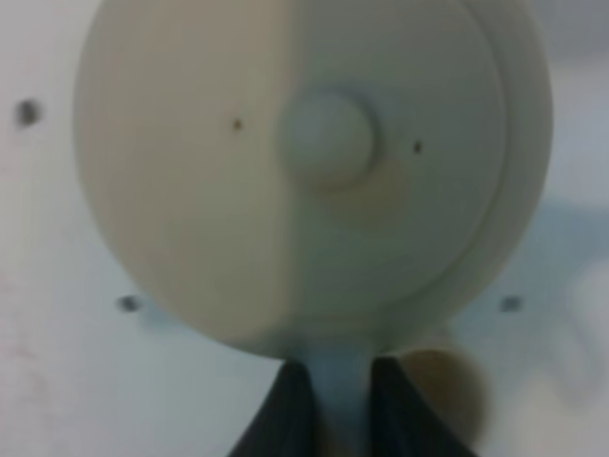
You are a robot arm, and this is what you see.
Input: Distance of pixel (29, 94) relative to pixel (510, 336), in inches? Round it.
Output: Roughly 8 inches in a straight line.
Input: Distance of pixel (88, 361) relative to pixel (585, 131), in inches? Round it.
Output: Roughly 9 inches in a straight line.
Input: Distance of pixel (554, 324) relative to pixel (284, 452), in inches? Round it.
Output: Roughly 9 inches in a straight line.
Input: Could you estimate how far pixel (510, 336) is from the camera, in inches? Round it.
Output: That's 11 inches.
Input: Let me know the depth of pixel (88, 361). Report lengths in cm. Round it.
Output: Roughly 22 centimetres.
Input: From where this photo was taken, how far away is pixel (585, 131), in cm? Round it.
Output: About 27 centimetres.
